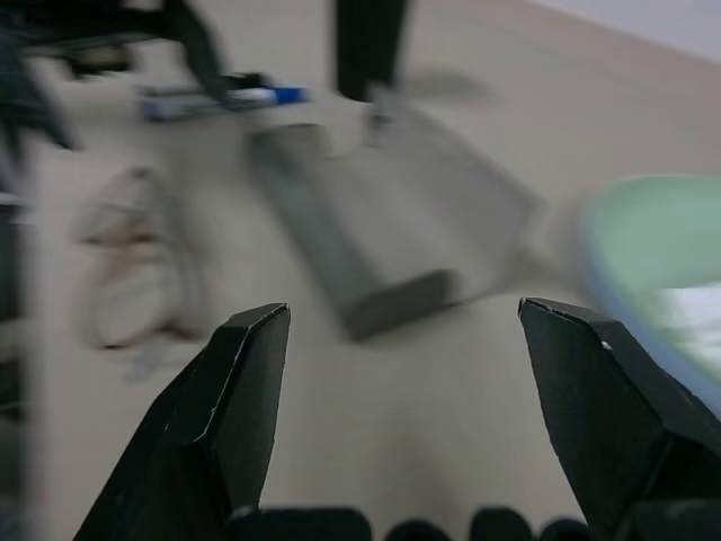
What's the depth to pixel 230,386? around 67 millimetres
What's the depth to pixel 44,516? around 133 millimetres
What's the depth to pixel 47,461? around 146 millimetres
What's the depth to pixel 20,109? around 166 millimetres
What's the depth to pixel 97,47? around 217 millimetres
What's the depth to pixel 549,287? around 221 millimetres
